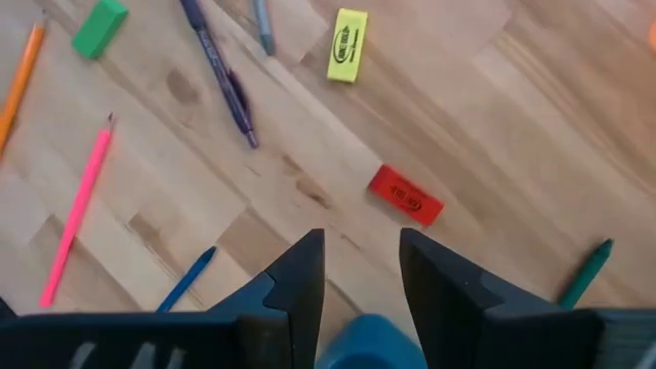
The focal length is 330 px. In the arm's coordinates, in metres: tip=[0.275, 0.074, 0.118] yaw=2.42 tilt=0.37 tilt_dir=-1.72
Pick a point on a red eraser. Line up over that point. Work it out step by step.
Red eraser: pixel (407, 195)
Going straight down, the gripper lands at: (386, 203)
Error right in the picture ~ 0.014 m
Error up in the picture ~ 0.005 m
Picture right, in the arm's axes = (cos(yaw), sin(yaw)) = (cos(2.42), sin(2.42)) = (-0.751, 0.661)
Picture up, in the arm's axes = (-sin(yaw), cos(yaw)) = (-0.661, -0.751)
Move = error right * picture right + error up * picture up = 0.014 * (-0.751, 0.661) + 0.005 * (-0.661, -0.751) = (-0.014, 0.005) m
Goal = tip + move = (0.275, 0.074) + (-0.014, 0.005) = (0.261, 0.079) m
Distance to move = sqrt((-0.014)**2 + 0.005**2) = 0.015 m
Lined up before the move (within 0.02 m)? 0.015 < 0.02, so yes
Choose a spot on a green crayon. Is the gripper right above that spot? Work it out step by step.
Green crayon: pixel (586, 271)
Going straight down, the gripper lands at: (386, 203)
Error right in the picture ~ 0.129 m
Error up in the picture ~ -0.042 m
Picture right, in the arm's axes = (cos(yaw), sin(yaw)) = (cos(2.42), sin(2.42)) = (-0.751, 0.661)
Picture up, in the arm's axes = (-sin(yaw), cos(yaw)) = (-0.661, -0.751)
Move = error right * picture right + error up * picture up = 0.129 * (-0.751, 0.661) + (-0.042) * (-0.661, -0.751) = (-0.069, 0.117) m
Goal = tip + move = (0.275, 0.074) + (-0.069, 0.117) = (0.206, 0.191) m
Distance to move = sqrt((-0.069)**2 + 0.117**2) = 0.136 m
Lined up (within 0.02 m)? 0.136 >= 0.02, so no
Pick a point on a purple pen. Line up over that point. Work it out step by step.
Purple pen: pixel (220, 76)
Going straight down, the gripper lands at: (386, 203)
Error right in the picture ~ -0.120 m
Error up in the picture ~ 0.090 m
Picture right, in the arm's axes = (cos(yaw), sin(yaw)) = (cos(2.42), sin(2.42)) = (-0.751, 0.661)
Picture up, in the arm's axes = (-sin(yaw), cos(yaw)) = (-0.661, -0.751)
Move = error right * picture right + error up * picture up = -0.120 * (-0.751, 0.661) + 0.090 * (-0.661, -0.751) = (0.031, -0.147) m
Goal = tip + move = (0.275, 0.074) + (0.031, -0.147) = (0.306, -0.073) m
Distance to move = sqrt(0.031**2 + (-0.147)**2) = 0.150 m
Lined up before the move (within 0.02 m)? 0.150 >= 0.02, so no
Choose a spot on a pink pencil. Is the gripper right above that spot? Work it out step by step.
Pink pencil: pixel (77, 209)
Going straight down, the gripper lands at: (386, 203)
Error right in the picture ~ -0.252 m
Error up in the picture ~ -0.011 m
Picture right, in the arm's axes = (cos(yaw), sin(yaw)) = (cos(2.42), sin(2.42)) = (-0.751, 0.661)
Picture up, in the arm's axes = (-sin(yaw), cos(yaw)) = (-0.661, -0.751)
Move = error right * picture right + error up * picture up = -0.252 * (-0.751, 0.661) + (-0.011) * (-0.661, -0.751) = (0.197, -0.158) m
Goal = tip + move = (0.275, 0.074) + (0.197, -0.158) = (0.472, -0.084) m
Distance to move = sqrt(0.197**2 + (-0.158)**2) = 0.253 m
Lined up (within 0.02 m)? 0.253 >= 0.02, so no
